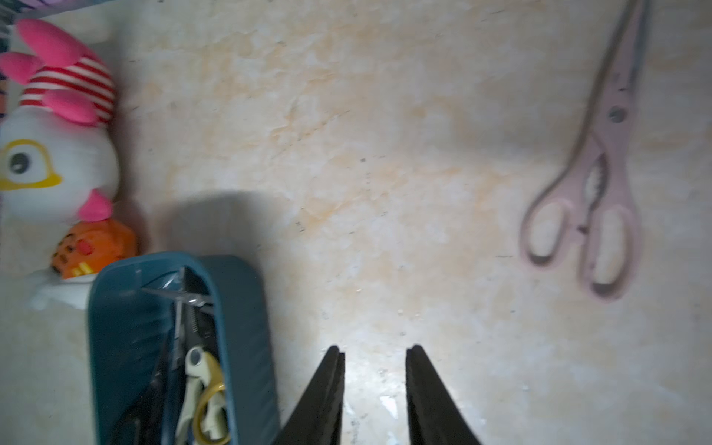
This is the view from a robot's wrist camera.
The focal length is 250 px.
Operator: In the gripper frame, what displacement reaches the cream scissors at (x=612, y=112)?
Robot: Right by 18.3 cm, then up by 7.2 cm, then forward by 13.4 cm
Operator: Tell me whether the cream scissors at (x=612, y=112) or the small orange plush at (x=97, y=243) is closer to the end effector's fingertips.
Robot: The cream scissors
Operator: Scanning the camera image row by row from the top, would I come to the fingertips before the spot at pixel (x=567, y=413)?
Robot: Yes
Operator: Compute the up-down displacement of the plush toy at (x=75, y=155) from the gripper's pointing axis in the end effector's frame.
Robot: Up by 2.9 cm
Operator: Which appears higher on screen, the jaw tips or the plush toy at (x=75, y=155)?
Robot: The plush toy at (x=75, y=155)
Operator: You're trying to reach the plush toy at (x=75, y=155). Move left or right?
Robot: Left
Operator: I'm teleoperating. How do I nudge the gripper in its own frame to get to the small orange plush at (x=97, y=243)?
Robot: Left by 27.8 cm, then down by 5.0 cm, then forward by 15.9 cm
